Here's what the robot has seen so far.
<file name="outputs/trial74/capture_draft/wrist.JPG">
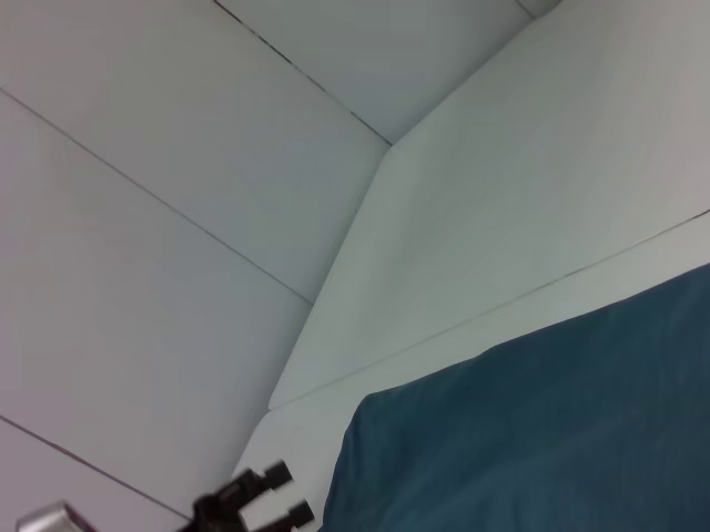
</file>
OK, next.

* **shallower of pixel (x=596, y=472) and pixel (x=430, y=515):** pixel (x=596, y=472)
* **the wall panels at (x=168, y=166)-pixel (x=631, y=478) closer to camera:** pixel (x=631, y=478)
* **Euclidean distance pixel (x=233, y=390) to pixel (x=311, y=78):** 58.6cm
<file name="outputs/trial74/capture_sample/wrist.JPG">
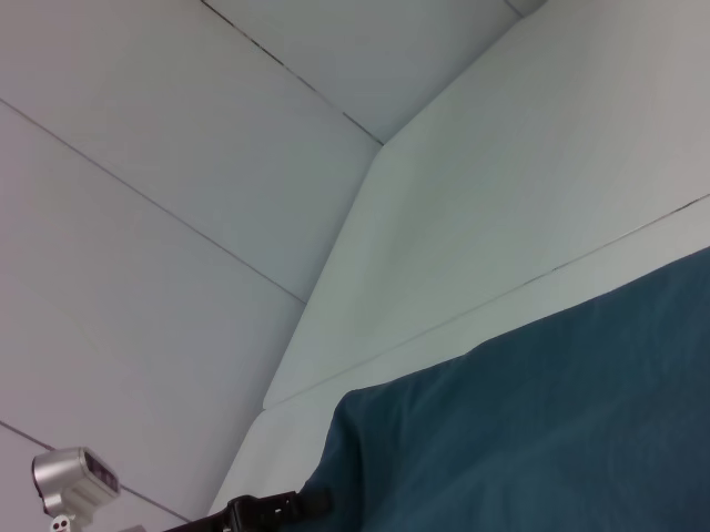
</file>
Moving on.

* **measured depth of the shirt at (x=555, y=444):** 41.6cm
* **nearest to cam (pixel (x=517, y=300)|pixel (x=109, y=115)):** pixel (x=517, y=300)
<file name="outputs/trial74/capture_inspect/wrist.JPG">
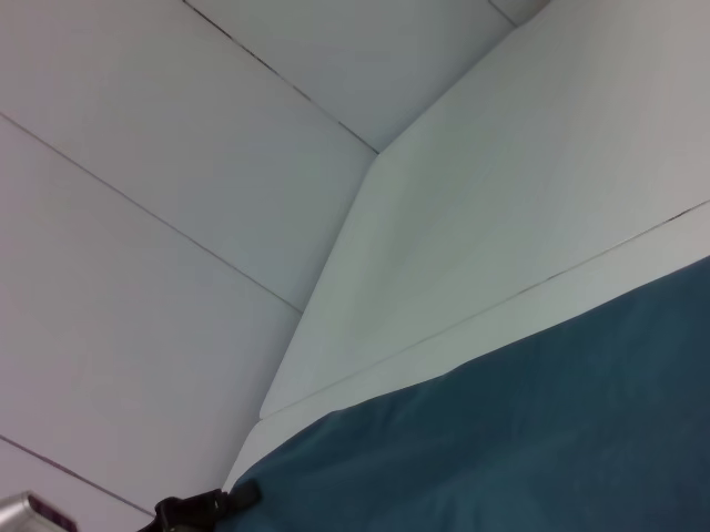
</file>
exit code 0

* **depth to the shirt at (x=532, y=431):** 44.4cm
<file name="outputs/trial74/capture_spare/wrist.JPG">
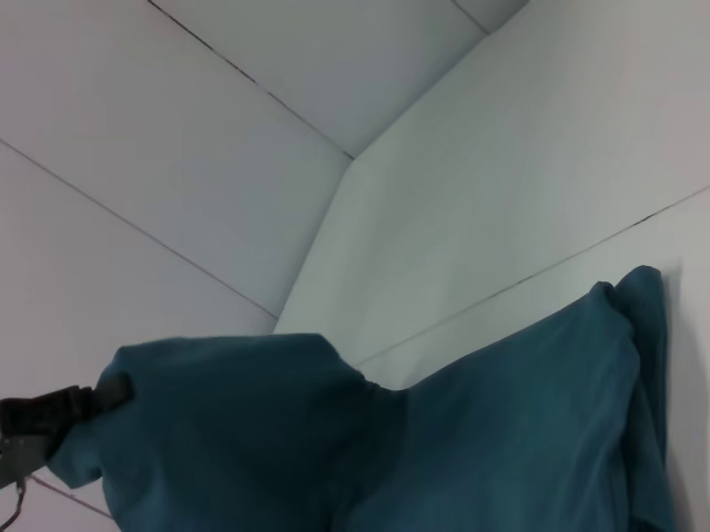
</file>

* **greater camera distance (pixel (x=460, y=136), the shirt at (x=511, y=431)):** pixel (x=460, y=136)
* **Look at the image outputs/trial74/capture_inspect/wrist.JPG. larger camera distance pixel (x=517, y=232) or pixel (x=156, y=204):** pixel (x=156, y=204)
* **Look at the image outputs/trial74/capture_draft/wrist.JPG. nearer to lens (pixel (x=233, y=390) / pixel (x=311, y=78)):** pixel (x=233, y=390)
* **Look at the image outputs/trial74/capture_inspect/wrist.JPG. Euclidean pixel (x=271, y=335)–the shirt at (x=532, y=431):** 68.9cm
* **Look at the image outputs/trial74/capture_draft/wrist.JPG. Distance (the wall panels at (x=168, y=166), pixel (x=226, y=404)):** 38.1cm
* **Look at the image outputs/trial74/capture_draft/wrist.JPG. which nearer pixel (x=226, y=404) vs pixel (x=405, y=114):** pixel (x=226, y=404)
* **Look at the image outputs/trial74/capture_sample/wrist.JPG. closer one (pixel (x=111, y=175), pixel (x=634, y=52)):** pixel (x=634, y=52)
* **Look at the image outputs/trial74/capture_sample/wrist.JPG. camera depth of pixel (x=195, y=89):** 113.4cm
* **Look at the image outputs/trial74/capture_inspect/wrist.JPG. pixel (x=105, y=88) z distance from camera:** 106.6cm
